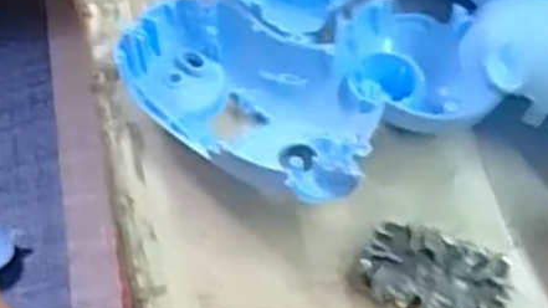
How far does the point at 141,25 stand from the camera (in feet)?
1.327

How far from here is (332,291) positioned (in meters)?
0.370

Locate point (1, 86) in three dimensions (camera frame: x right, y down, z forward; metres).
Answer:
(-0.381, -0.094, 1.291)

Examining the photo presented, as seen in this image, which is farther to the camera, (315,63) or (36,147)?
(36,147)

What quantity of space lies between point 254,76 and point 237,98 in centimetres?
1.2

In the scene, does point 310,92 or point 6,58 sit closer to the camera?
point 310,92

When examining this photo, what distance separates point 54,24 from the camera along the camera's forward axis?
1.335 meters

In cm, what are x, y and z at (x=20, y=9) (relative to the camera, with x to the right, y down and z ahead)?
(-37.8, -21.6, 137.5)

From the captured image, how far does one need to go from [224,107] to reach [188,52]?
3.2 centimetres

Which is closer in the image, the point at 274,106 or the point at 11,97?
the point at 274,106

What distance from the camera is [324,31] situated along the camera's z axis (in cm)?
41.3

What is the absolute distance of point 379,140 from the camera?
400 millimetres

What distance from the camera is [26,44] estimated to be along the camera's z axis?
1.332 metres

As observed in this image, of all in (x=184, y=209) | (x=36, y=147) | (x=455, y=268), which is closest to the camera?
(x=455, y=268)

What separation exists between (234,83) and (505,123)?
115mm

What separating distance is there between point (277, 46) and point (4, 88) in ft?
3.165

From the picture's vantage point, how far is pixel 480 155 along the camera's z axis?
1.281 ft

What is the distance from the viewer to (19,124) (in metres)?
1.252

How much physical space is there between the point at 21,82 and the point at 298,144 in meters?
0.985

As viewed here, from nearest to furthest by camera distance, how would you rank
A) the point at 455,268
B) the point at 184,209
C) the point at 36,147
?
the point at 455,268 → the point at 184,209 → the point at 36,147

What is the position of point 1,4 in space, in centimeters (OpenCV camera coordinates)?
(-40.7, -22.4, 137.5)

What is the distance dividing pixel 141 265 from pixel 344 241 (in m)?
0.082

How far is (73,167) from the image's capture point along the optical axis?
1.216 meters
